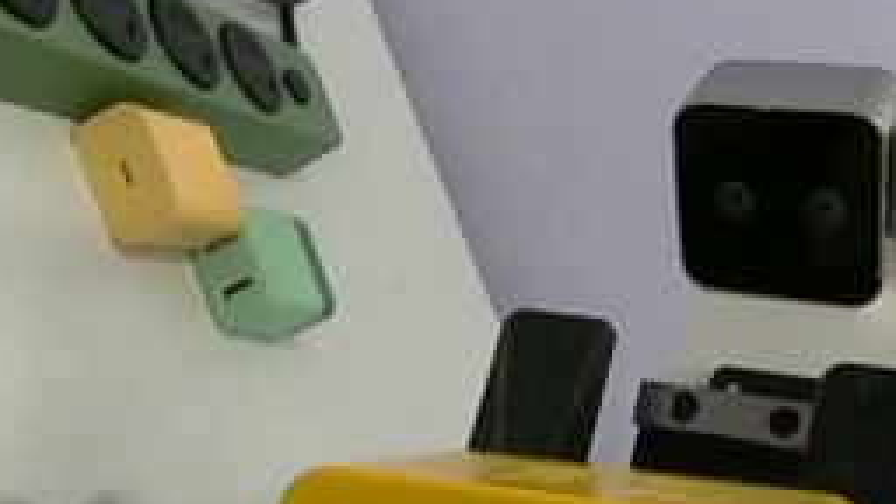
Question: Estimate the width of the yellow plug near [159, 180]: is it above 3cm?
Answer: Yes.

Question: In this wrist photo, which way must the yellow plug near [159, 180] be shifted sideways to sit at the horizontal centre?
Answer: right

